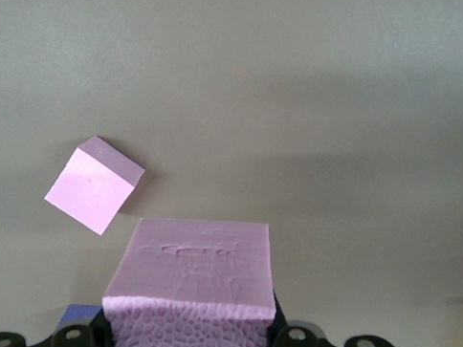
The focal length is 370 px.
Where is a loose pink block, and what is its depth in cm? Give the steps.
Location: (95, 185)
Endpoints: (73, 217), (117, 150)
Size in the image = sqrt((117 - 73)^2 + (217 - 150)^2) = 80 px
Real size: about 7.9 cm
Depth = focal length * real size / size in the image = 370 * 7.9 / 80 = 36.5 cm
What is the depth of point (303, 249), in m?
0.42
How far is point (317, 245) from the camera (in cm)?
42.4
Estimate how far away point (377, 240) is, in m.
0.42
